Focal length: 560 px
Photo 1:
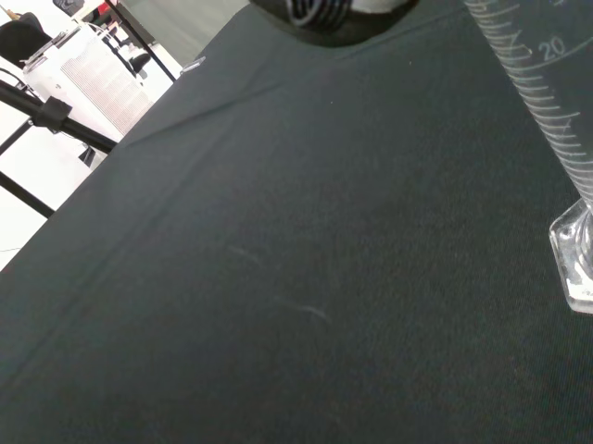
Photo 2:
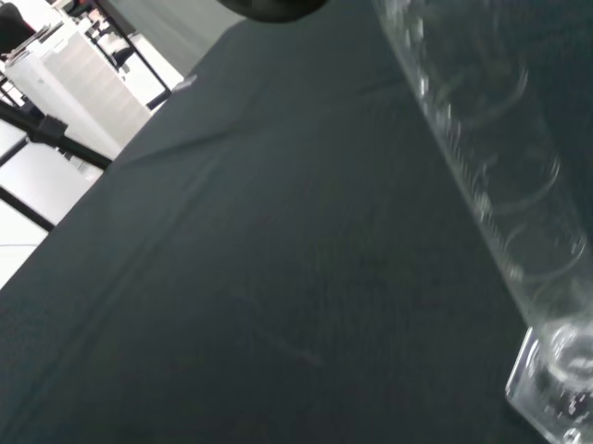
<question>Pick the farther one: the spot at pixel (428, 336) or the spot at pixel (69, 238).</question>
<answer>spot at pixel (69, 238)</answer>
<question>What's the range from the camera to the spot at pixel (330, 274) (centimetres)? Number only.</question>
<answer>34.3</answer>
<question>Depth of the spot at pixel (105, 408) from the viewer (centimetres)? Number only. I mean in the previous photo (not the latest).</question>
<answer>30.6</answer>
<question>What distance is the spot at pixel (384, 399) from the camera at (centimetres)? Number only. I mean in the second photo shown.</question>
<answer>26.1</answer>
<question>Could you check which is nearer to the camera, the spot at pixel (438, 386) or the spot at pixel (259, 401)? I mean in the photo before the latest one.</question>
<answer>spot at pixel (438, 386)</answer>
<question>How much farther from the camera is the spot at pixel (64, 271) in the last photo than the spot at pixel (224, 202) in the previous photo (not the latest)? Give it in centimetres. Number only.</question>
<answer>17.2</answer>
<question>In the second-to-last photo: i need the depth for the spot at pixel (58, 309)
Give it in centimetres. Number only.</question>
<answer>44.3</answer>
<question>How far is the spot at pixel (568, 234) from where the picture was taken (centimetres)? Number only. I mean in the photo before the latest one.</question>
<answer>20.3</answer>
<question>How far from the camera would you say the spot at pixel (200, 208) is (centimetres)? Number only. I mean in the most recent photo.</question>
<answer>50.9</answer>
